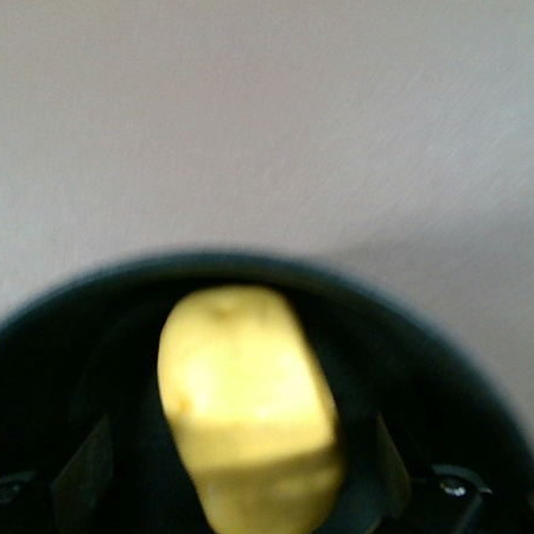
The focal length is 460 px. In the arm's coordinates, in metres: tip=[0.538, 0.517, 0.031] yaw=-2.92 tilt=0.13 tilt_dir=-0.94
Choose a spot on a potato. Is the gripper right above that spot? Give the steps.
Potato: pixel (245, 406)
Going straight down, the gripper lands at: (244, 421)
Error right in the picture: about 0.003 m
Error up in the picture: about 0.014 m
Picture right, in the arm's axes = (cos(yaw), sin(yaw)) = (cos(-2.92), sin(-2.92)) = (-0.976, -0.220)
Picture up, in the arm's axes = (-sin(yaw), cos(yaw)) = (0.220, -0.976)
Move = error right * picture right + error up * picture up = 0.003 * (-0.976, -0.220) + 0.014 * (0.220, -0.976) = (0.000, -0.014) m
Goal = tip + move = (0.538, 0.517) + (0.000, -0.014) = (0.538, 0.503) m
Length of the move = sqrt(0.000^2 + (-0.014)^2) = 0.014 m
Lined up (within 0.02 m)? 0.014 < 0.02, so yes
